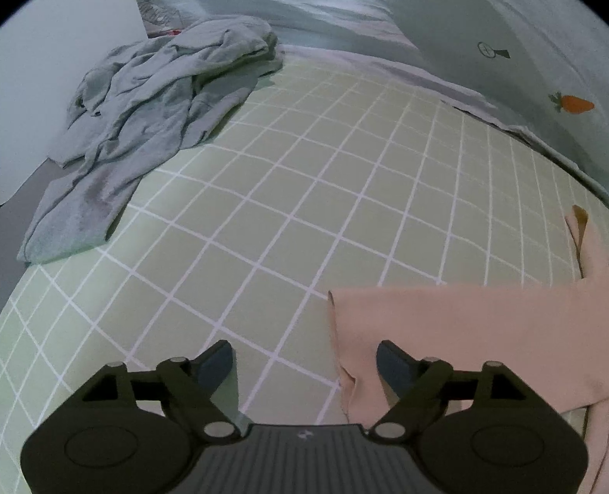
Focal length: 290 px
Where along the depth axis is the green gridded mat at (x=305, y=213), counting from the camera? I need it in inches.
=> 8.3 inches
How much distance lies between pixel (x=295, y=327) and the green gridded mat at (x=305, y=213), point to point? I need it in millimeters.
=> 87 millimeters
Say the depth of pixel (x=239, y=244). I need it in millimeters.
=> 192 millimeters
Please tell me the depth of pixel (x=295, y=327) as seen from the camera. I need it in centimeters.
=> 16.0 centimeters
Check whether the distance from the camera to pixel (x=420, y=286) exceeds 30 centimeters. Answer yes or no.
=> No
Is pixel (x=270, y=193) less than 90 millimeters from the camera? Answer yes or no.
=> No
